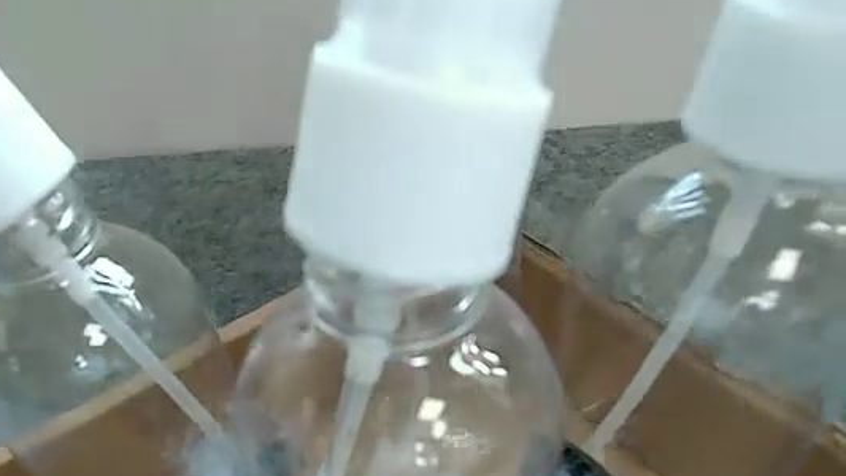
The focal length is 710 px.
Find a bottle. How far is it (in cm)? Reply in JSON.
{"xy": [403, 386], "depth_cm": 7.7}
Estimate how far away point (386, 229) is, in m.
0.063
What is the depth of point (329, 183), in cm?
6.3
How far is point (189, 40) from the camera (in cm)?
29.4
